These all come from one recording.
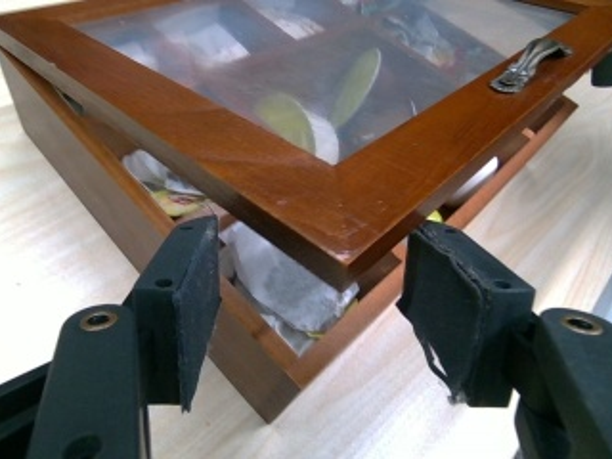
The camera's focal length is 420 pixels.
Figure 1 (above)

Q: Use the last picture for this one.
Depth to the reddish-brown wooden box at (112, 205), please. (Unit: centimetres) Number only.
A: 16.4
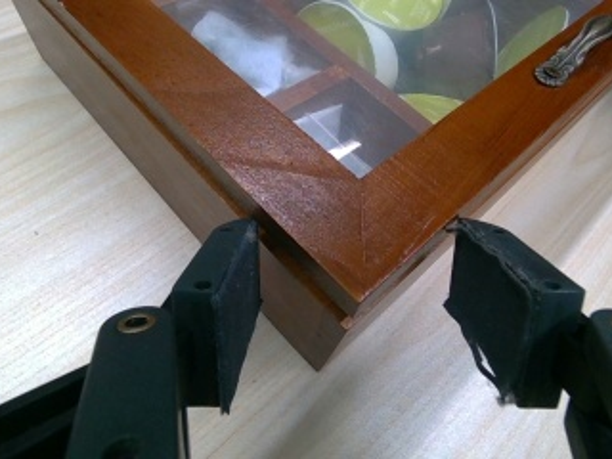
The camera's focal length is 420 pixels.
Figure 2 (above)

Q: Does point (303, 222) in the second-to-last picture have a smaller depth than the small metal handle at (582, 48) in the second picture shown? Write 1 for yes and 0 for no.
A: 1
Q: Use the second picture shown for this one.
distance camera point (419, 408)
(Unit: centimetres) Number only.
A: 13.8
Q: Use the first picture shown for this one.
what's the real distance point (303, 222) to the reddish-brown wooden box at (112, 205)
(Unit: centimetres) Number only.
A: 11.5
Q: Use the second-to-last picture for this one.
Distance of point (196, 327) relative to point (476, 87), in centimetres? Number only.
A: 12.9
